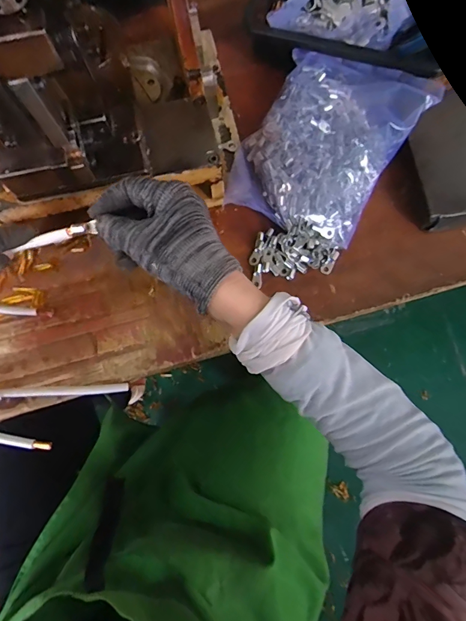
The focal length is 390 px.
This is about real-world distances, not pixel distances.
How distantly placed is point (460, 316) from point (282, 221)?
0.86 meters

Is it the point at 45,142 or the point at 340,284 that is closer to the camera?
the point at 45,142

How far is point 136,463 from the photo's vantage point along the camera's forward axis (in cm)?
57.6

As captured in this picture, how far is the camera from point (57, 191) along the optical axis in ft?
1.27

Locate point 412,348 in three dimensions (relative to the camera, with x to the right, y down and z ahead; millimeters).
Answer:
(501, 107, 1097)

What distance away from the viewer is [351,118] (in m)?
0.47

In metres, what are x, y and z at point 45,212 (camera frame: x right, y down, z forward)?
(-0.193, -0.101, 0.405)

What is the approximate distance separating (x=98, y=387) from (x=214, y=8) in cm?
53.2

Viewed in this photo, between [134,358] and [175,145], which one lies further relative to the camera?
[134,358]

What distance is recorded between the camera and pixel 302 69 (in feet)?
1.57

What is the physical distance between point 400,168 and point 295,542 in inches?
18.62

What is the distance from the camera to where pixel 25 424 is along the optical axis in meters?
0.56

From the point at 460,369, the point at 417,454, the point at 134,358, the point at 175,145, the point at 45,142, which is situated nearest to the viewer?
the point at 417,454

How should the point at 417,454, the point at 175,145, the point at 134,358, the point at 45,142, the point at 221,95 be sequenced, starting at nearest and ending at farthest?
the point at 417,454
the point at 45,142
the point at 175,145
the point at 134,358
the point at 221,95

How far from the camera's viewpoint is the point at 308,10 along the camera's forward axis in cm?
48.6

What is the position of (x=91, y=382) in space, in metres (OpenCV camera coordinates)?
(-0.155, 0.080, 0.431)

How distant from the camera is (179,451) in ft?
2.08

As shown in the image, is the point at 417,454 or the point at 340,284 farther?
the point at 340,284

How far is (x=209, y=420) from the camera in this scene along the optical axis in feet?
2.15

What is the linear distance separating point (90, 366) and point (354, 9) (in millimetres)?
537

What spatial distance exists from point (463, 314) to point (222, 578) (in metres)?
0.98

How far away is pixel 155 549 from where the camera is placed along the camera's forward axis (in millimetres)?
426

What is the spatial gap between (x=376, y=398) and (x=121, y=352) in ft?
0.92
